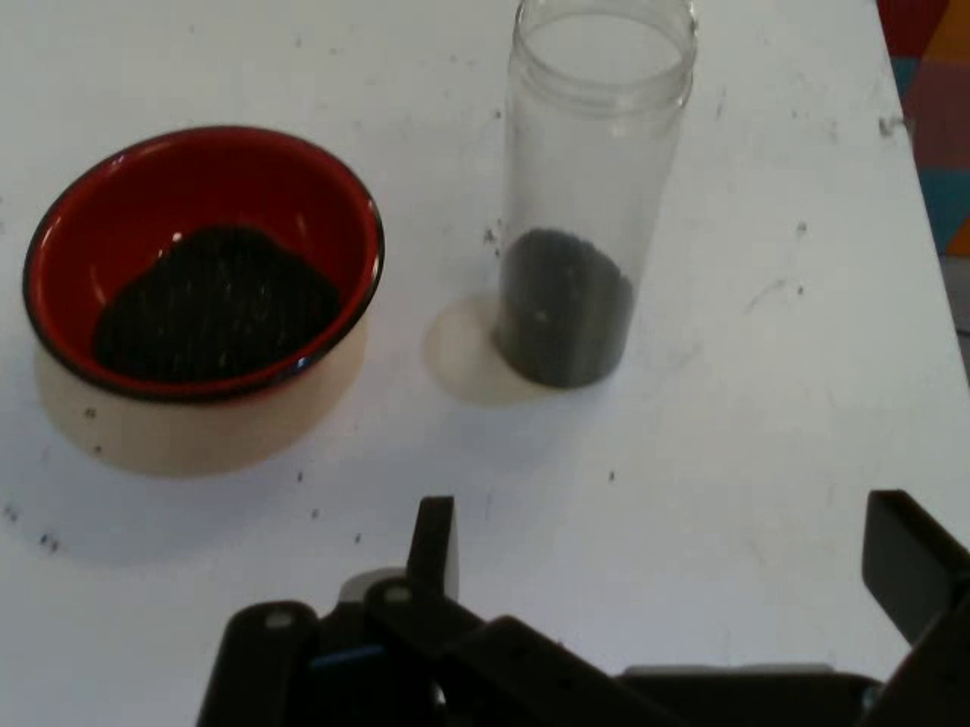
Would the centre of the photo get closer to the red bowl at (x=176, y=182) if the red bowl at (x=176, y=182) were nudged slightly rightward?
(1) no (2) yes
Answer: (2) yes
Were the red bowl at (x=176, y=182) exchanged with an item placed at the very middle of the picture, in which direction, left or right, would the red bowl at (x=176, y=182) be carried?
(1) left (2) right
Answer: (2) right
